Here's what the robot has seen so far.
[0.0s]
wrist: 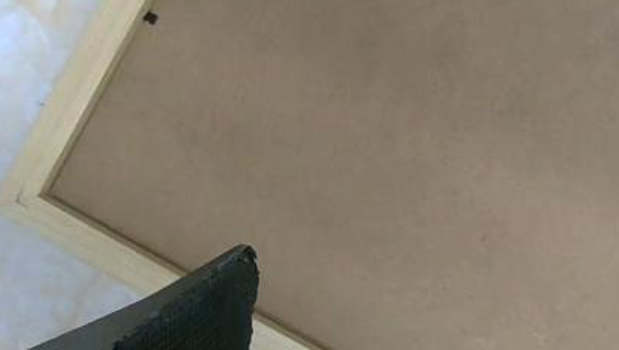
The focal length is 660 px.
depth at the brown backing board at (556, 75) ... 26.7 centimeters
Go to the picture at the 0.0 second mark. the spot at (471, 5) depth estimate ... 26.9 centimeters
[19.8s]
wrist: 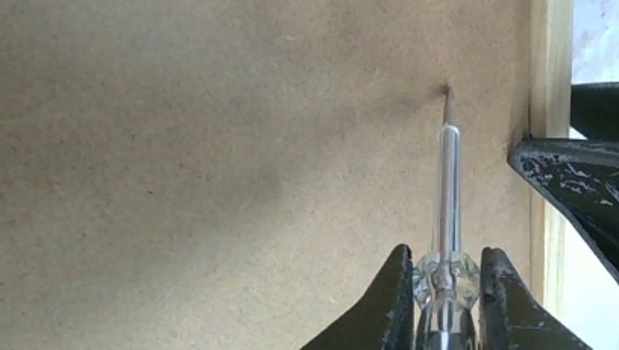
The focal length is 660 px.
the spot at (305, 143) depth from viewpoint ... 16.4 centimeters
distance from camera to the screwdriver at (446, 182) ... 16.0 centimeters
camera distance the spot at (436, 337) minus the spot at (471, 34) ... -7.6 centimeters
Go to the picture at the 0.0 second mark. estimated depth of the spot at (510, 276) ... 28.1 centimeters
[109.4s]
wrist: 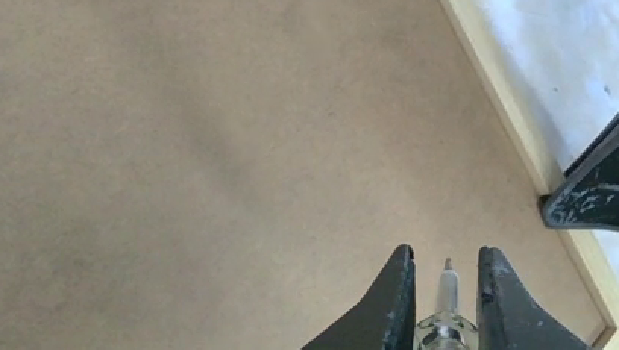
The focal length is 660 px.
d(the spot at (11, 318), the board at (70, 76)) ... 7.5 centimeters
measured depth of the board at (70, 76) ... 22.6 centimeters
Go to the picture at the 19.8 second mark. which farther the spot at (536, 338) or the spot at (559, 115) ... the spot at (559, 115)
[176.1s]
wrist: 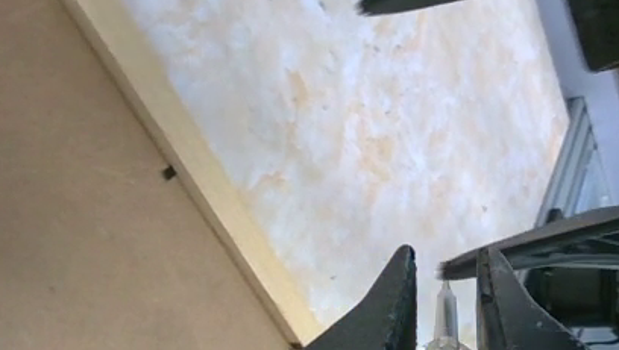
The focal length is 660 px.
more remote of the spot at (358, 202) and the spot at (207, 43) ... the spot at (358, 202)
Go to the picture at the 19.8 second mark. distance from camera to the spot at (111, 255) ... 14.2 centimeters
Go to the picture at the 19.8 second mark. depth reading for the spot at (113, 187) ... 13.7 centimeters
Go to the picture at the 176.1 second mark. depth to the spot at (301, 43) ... 36.1 centimeters
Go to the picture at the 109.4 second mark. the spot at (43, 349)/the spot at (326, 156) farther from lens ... the spot at (326, 156)
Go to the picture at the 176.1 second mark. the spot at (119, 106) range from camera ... 26.1 centimeters
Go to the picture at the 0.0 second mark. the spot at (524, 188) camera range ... 27.5 centimeters
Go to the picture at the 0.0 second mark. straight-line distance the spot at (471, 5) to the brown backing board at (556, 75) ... 4.7 centimeters
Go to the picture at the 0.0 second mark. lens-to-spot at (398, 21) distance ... 27.5 centimeters
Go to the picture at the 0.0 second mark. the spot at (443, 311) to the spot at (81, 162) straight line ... 16.9 centimeters
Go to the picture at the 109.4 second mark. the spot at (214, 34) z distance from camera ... 24.8 centimeters
